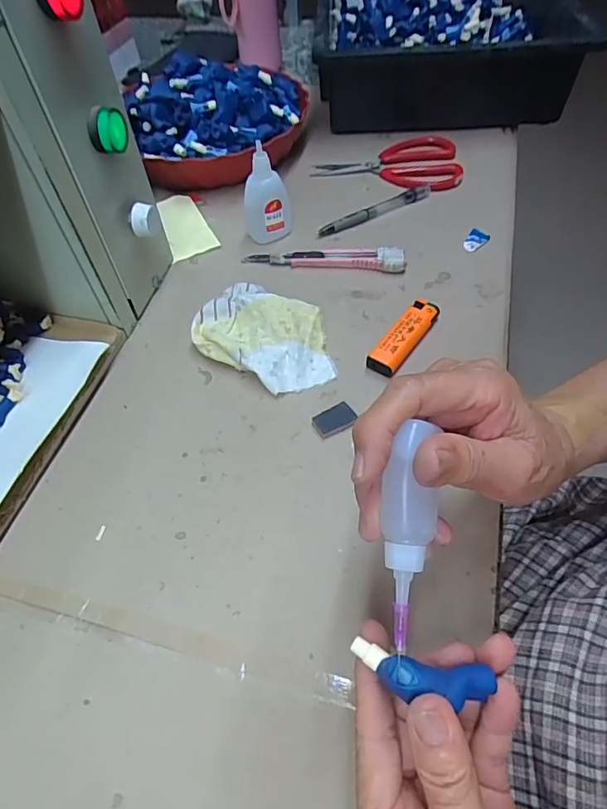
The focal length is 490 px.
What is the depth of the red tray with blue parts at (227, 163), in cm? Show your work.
Opposite edges: (150, 182), (308, 93)
Real size parallel to the image plane ≈ 21.1 cm
Size in pixels = √((308 − 150)² + (182 − 93)²) = 181 px
Depth = focal length × real size / size in pixels = 490 × 21.1 / 181 = 57.1 cm
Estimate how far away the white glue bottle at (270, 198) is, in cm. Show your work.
Opposite edges: (259, 140), (271, 243)
Real size parallel to the image plane ≈ 9.7 cm
Size in pixels = √((271 − 259)² + (243 − 140)²) = 104 px
Depth = focal length × real size / size in pixels = 490 × 9.7 / 104 = 45.7 cm
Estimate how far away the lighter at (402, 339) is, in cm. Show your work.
Opposite edges: (431, 303), (375, 372)
Real size parallel to the image plane ≈ 7.2 cm
Size in pixels = √((431 − 375)² + (372 − 303)²) = 89 px
Depth = focal length × real size / size in pixels = 490 × 7.2 / 89 = 39.6 cm
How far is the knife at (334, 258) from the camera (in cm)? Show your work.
Opposite edges: (242, 260), (405, 260)
Real size parallel to the image plane ≈ 15.3 cm
Size in pixels = 405 − 242 = 163 px
Depth = focal length × real size / size in pixels = 490 × 15.3 / 163 = 46.0 cm
